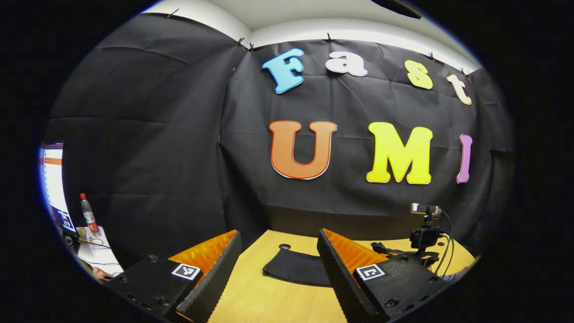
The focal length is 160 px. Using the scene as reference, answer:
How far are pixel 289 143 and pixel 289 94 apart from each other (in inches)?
11.69

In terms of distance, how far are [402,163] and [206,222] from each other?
0.91 meters

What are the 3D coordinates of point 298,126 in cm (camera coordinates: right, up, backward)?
(5.2, 17.6, -68.5)

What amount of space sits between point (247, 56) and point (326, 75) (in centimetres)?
55.6

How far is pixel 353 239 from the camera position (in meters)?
0.60

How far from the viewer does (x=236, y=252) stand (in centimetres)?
11.4

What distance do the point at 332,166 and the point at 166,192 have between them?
68.0 cm

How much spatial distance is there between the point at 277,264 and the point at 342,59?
1.09 m

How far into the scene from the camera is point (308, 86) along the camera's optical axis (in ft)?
2.28

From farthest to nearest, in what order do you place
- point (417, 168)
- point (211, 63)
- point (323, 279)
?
point (211, 63) → point (417, 168) → point (323, 279)

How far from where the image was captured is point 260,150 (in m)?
0.71

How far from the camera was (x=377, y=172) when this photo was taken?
56.5 centimetres

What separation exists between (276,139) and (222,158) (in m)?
0.28

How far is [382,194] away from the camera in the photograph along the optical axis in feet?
1.80

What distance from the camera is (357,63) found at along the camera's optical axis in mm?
615

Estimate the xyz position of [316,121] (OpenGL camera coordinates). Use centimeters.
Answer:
(13.3, 20.3, -66.7)

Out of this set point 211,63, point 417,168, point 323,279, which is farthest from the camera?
point 211,63

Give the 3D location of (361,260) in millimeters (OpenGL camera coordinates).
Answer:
(50, -74, -76)

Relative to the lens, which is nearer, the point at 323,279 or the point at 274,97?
the point at 323,279

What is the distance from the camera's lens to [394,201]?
20.74 inches

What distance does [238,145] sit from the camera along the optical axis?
711 mm

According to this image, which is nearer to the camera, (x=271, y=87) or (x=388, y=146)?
(x=388, y=146)
